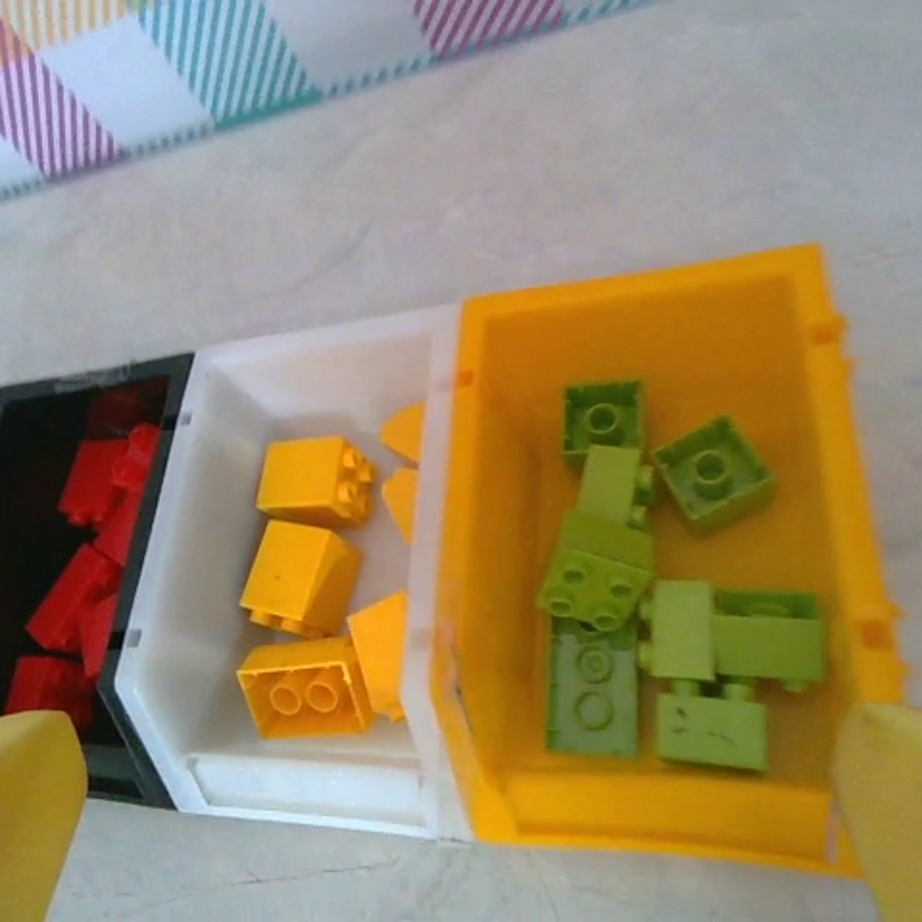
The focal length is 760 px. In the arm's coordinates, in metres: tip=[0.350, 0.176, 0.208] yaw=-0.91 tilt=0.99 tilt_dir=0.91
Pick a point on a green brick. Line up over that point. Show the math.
Green brick: pixel (594, 680)
Going straight down, the gripper lands at: (641, 811)
Offset right in the picture ≈ -0.014 m
Offset up in the picture ≈ 0.044 m
Picture right, in the arm's axes = (cos(yaw), sin(yaw)) = (cos(-0.91), sin(-0.91)) = (0.614, -0.790)
Picture up, in the arm's axes = (-sin(yaw), cos(yaw)) = (0.790, 0.614)
Move = offset right × picture right + offset up × picture up = -0.014 × (0.614, -0.790) + 0.044 × (0.790, 0.614) = (0.026, 0.038) m
New position = tip + move = (0.350, 0.176) + (0.026, 0.038) = (0.376, 0.214) m
Distance to move = √(0.026² + 0.038²) = 0.046 m
Already lined up (within 0.02 m)? 0.046 ≥ 0.02, so no
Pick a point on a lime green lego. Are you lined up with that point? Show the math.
Lime green lego: pixel (717, 481)
Going straight down, the gripper lands at: (641, 811)
Offset right in the picture ≈ 0.038 m
Offset up in the picture ≈ 0.107 m
Picture right, in the arm's axes = (cos(yaw), sin(yaw)) = (cos(-0.91), sin(-0.91)) = (0.614, -0.790)
Picture up, in the arm's axes = (-sin(yaw), cos(yaw)) = (0.790, 0.614)
Move = offset right × picture right + offset up × picture up = 0.038 × (0.614, -0.790) + 0.107 × (0.790, 0.614) = (0.108, 0.036) m
New position = tip + move = (0.350, 0.176) + (0.108, 0.036) = (0.458, 0.212) m
Distance to move = √(0.108² + 0.036²) = 0.114 m
Lined up (within 0.02 m)? 0.114 ≥ 0.02, so no
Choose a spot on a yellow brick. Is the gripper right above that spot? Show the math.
Yellow brick: pixel (317, 481)
Going straight down, the gripper lands at: (641, 811)
Offset right in the picture ≈ -0.122 m
Offset up in the picture ≈ 0.134 m
Picture right, in the arm's axes = (cos(yaw), sin(yaw)) = (cos(-0.91), sin(-0.91)) = (0.614, -0.790)
Picture up, in the arm's axes = (-sin(yaw), cos(yaw)) = (0.790, 0.614)
Move = offset right × picture right + offset up × picture up = -0.122 × (0.614, -0.790) + 0.134 × (0.790, 0.614) = (0.031, 0.179) m
New position = tip + move = (0.350, 0.176) + (0.031, 0.179) = (0.381, 0.355) m
Distance to move = √(0.031² + 0.179²) = 0.182 m
Lined up (within 0.02 m)? 0.182 ≥ 0.02, so no
